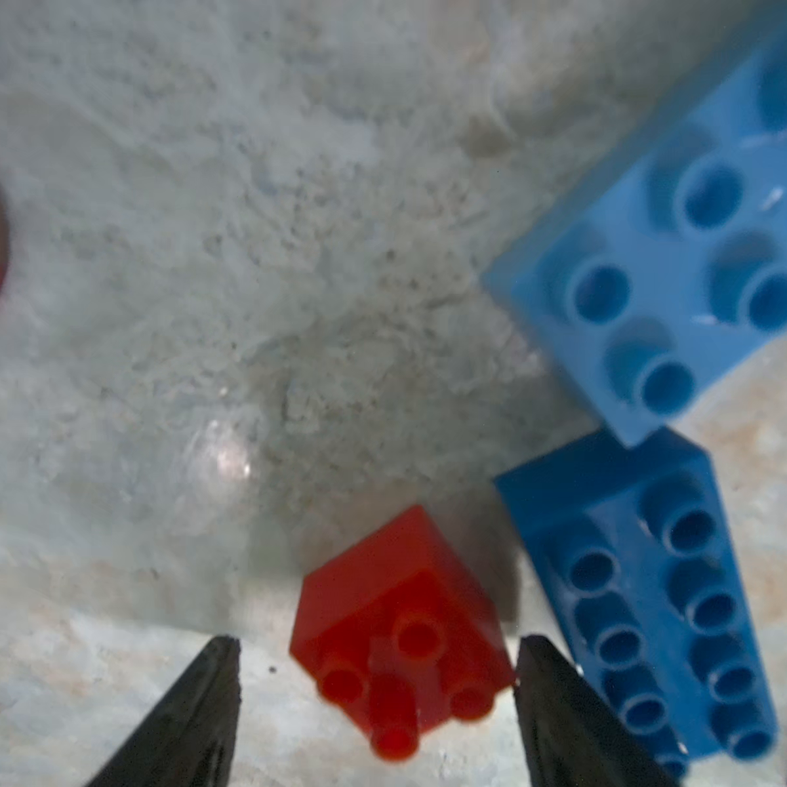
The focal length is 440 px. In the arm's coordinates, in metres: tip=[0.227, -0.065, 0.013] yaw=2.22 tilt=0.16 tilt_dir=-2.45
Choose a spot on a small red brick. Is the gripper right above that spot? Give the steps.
Small red brick: pixel (390, 612)
Where the gripper would land: (377, 651)
Offset right in the picture ≈ 0.003 m
Offset up in the picture ≈ 0.020 m
Picture right, in the arm's axes = (cos(yaw), sin(yaw)) = (cos(2.22), sin(2.22)) = (-0.605, 0.797)
Picture up, in the arm's axes = (-sin(yaw), cos(yaw)) = (-0.797, -0.605)
Move = offset right · picture right + offset up · picture up = 0.003 · (-0.605, 0.797) + 0.020 · (-0.797, -0.605) = (-0.018, -0.010) m
Goal = tip + move = (0.227, -0.065) + (-0.018, -0.010) = (0.209, -0.075) m
Length of the move = √((-0.018)² + (-0.010)²) = 0.021 m
Lined up (within 0.02 m)? 0.021 ≥ 0.02, so no
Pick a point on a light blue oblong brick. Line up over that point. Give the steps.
Light blue oblong brick: pixel (744, 225)
Where the gripper would land: (377, 651)
Offset right in the picture ≈ 0.049 m
Offset up in the picture ≈ 0.080 m
Picture right, in the arm's axes = (cos(yaw), sin(yaw)) = (cos(2.22), sin(2.22)) = (-0.605, 0.797)
Picture up, in the arm's axes = (-sin(yaw), cos(yaw)) = (-0.797, -0.605)
Move = offset right · picture right + offset up · picture up = 0.049 · (-0.605, 0.797) + 0.080 · (-0.797, -0.605) = (-0.093, -0.009) m
Goal = tip + move = (0.227, -0.065) + (-0.093, -0.009) = (0.134, -0.074) m
Length of the move = √((-0.093)² + (-0.009)²) = 0.093 m
Already lined up (within 0.02 m)? 0.093 ≥ 0.02, so no
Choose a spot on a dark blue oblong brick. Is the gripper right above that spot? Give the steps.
Dark blue oblong brick: pixel (653, 612)
Where the gripper would land: (377, 651)
Offset right in the picture ≈ 0.050 m
Offset up in the picture ≈ 0.019 m
Picture right, in the arm's axes = (cos(yaw), sin(yaw)) = (cos(2.22), sin(2.22)) = (-0.605, 0.797)
Picture up, in the arm's axes = (-sin(yaw), cos(yaw)) = (-0.797, -0.605)
Move = offset right · picture right + offset up · picture up = 0.050 · (-0.605, 0.797) + 0.019 · (-0.797, -0.605) = (-0.045, 0.028) m
Goal = tip + move = (0.227, -0.065) + (-0.045, 0.028) = (0.182, -0.037) m
Length of the move = √((-0.045)² + 0.028²) = 0.053 m
Lined up (within 0.02 m)? 0.053 ≥ 0.02, so no
